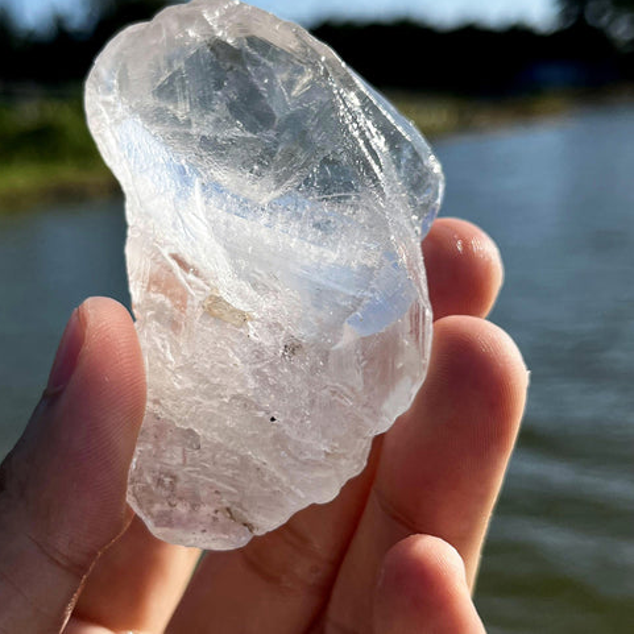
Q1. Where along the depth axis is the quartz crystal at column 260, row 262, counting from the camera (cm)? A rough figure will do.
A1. I'd estimate 15 centimeters.

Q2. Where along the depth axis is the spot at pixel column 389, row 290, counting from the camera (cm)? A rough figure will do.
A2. I'd estimate 15 centimeters.

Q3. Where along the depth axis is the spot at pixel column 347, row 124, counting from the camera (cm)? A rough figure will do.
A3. I'd estimate 15 centimeters.

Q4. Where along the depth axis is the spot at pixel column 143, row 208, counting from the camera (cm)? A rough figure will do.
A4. I'd estimate 15 centimeters.

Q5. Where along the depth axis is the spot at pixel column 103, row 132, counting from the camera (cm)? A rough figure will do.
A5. I'd estimate 16 centimeters.

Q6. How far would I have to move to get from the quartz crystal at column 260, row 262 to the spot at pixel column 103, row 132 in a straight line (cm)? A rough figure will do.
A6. The distance is about 3 centimeters.

